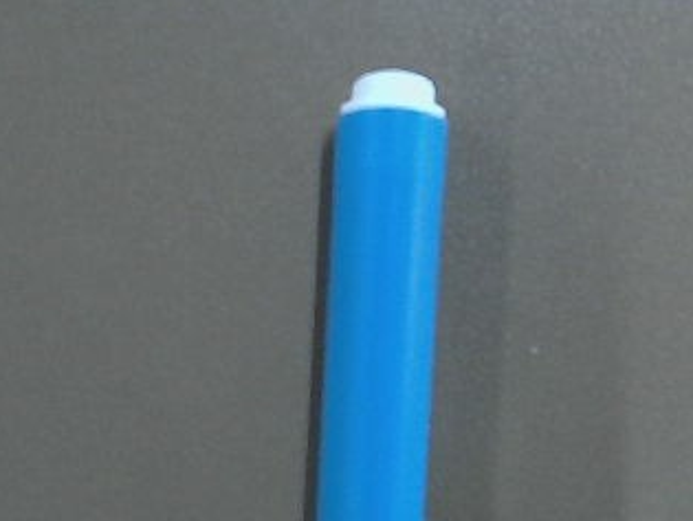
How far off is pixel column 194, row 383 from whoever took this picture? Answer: Relative to the camera, pixel column 194, row 383 sits at a depth of 0.152 metres.
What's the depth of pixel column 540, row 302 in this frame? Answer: By my estimate, pixel column 540, row 302 is 0.158 metres from the camera.
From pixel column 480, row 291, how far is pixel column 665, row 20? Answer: The distance separating pixel column 480, row 291 and pixel column 665, row 20 is roughly 0.051 metres.
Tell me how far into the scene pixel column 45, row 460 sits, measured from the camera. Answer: Pixel column 45, row 460 lies at roughly 0.150 metres from the camera.
